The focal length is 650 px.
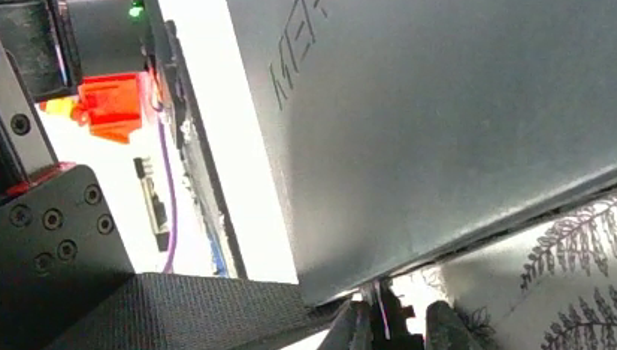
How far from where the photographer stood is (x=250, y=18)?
160 millimetres

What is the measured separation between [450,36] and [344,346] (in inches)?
2.20

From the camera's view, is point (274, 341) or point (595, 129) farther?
point (274, 341)

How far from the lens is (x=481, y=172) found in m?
0.079

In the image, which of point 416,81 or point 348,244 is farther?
point 348,244

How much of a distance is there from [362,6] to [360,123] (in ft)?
0.064

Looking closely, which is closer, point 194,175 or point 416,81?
point 416,81

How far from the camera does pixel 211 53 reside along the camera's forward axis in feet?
1.233

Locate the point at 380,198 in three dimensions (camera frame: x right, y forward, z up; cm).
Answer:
(1.2, 11.0, -0.4)

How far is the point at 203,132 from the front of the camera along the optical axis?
46.5 cm

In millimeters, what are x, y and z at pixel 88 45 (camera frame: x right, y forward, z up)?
(-169, 547, 100)

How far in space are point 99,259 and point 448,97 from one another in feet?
0.487

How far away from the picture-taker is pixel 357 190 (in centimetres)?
11.9

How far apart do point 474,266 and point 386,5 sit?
0.060 metres

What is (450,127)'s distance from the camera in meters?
0.084

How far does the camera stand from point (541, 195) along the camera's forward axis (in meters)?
0.070

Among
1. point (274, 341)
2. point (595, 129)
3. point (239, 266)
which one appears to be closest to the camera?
point (595, 129)

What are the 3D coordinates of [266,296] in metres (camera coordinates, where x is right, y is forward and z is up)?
(-0.011, 0.177, -0.033)

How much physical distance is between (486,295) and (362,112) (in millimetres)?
46

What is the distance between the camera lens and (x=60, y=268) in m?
0.192

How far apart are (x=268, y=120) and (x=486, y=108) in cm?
9.6

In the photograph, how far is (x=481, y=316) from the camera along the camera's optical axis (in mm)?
129

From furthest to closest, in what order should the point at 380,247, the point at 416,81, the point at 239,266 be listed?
the point at 239,266 → the point at 380,247 → the point at 416,81
